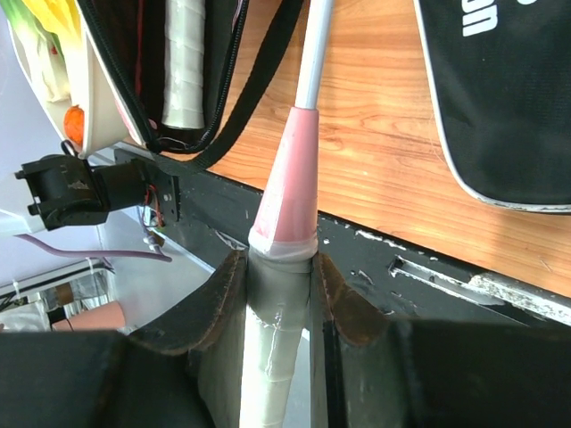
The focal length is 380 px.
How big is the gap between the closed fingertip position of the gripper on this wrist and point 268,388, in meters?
0.050

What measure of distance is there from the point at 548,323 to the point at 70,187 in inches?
18.79

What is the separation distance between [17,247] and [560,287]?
902mm

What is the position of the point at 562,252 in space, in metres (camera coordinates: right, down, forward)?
(0.140, 0.020, 0.195)

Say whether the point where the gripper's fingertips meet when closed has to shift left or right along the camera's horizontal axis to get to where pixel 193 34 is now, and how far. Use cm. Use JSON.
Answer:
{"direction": "left", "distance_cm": 4.7}

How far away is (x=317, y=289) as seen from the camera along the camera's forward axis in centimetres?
10.2

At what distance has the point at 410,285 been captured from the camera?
0.875 feet

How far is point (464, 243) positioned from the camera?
9.14 inches

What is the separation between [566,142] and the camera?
0.525ft

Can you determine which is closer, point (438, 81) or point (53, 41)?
point (438, 81)

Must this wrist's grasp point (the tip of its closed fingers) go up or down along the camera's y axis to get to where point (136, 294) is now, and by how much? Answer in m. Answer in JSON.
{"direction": "down", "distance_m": 0.146}

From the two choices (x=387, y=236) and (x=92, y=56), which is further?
(x=92, y=56)

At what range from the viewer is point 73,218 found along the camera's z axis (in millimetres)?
466

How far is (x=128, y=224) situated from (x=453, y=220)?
0.593 meters

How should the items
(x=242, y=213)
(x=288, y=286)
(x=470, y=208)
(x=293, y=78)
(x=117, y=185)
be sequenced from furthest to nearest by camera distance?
(x=117, y=185) → (x=242, y=213) → (x=293, y=78) → (x=470, y=208) → (x=288, y=286)

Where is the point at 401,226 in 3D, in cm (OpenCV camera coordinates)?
(7.9, 0.8, 26.2)

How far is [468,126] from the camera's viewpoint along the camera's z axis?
0.630 ft

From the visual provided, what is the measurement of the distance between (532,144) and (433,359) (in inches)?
6.82

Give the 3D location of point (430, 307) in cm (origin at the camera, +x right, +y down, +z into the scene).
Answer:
(9.7, 6.3, 25.9)

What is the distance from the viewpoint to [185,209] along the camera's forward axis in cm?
49.3

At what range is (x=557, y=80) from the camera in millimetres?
158

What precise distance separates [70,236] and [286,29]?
0.762m

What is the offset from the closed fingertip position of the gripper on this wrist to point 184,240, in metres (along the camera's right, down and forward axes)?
(-0.129, 0.019, 0.369)

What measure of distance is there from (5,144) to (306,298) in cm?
76.2

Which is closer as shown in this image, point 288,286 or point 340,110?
point 288,286

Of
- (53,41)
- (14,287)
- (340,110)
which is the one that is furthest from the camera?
(14,287)

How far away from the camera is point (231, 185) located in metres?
0.400
